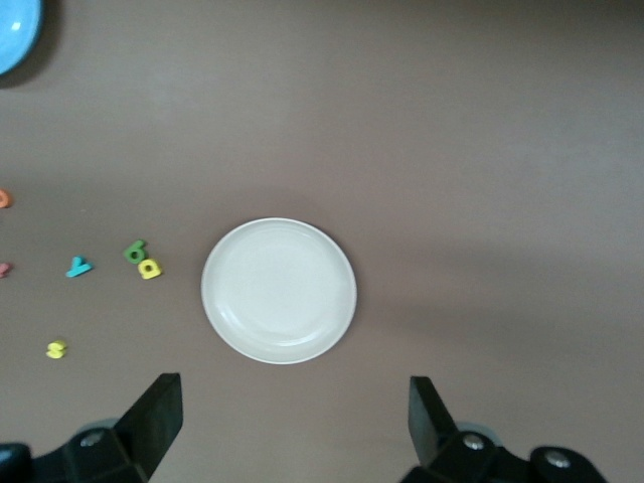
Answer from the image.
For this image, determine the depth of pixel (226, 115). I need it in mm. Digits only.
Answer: 483
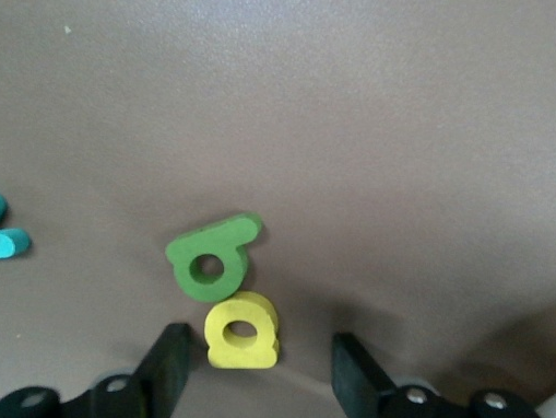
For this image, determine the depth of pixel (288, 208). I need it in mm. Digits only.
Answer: 143
